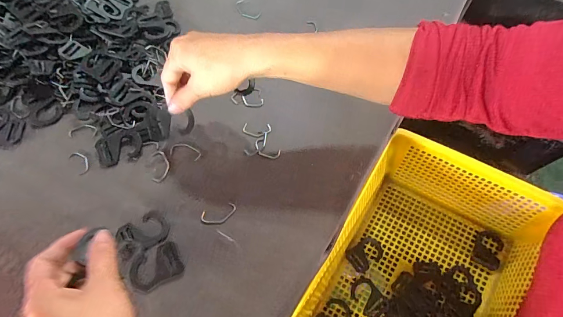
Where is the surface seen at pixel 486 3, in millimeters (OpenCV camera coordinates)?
(434, -330, 690)

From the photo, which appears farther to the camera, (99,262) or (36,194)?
(36,194)

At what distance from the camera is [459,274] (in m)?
0.440

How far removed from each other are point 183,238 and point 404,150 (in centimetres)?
30.7

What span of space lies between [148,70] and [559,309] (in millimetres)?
461

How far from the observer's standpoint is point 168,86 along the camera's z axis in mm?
343

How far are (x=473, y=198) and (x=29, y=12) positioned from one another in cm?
64.8

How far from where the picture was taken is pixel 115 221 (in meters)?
0.338

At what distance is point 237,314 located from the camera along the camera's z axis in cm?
30.7

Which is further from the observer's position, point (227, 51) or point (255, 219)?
point (255, 219)

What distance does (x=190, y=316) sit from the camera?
0.987ft

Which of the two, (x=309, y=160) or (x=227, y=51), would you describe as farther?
(x=309, y=160)

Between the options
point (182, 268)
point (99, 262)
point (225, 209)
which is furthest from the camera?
point (225, 209)

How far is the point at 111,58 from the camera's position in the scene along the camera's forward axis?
408 mm

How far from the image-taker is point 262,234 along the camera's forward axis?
340mm

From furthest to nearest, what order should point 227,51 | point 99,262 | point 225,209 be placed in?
point 225,209, point 227,51, point 99,262

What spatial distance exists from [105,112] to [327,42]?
0.272 meters

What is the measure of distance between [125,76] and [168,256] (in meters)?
0.230

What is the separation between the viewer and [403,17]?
597mm

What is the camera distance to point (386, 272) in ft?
1.473

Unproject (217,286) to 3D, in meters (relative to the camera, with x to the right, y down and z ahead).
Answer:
(-0.062, 0.124, 0.316)

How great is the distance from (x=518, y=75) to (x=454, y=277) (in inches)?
11.46

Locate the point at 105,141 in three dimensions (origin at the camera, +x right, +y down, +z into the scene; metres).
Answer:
(-0.205, -0.019, 0.379)
